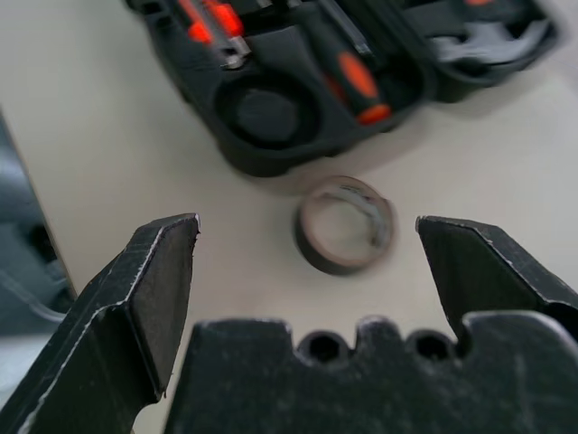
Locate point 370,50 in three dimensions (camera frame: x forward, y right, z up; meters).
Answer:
(0.237, 0.058, 0.111)

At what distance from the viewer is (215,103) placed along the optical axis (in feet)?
0.62

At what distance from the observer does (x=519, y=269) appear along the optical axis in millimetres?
65

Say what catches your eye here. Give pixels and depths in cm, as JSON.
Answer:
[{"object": "black plastic tool case", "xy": [270, 165], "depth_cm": 18.5}]

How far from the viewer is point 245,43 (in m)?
0.21

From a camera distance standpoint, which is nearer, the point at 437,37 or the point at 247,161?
the point at 247,161

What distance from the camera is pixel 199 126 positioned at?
0.21 m

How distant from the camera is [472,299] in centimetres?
7.8

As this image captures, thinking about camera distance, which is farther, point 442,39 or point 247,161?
point 442,39

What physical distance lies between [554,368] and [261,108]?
179mm

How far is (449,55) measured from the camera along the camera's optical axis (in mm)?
247

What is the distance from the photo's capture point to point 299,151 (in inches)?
7.16

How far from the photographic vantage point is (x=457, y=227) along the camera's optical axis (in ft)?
0.27

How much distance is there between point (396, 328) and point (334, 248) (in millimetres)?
127

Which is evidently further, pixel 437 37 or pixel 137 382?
pixel 437 37

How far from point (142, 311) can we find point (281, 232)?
0.13 m

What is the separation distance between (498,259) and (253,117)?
0.500 ft

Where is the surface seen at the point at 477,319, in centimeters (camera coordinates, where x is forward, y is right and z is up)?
(5.2, 2.8, -1.5)
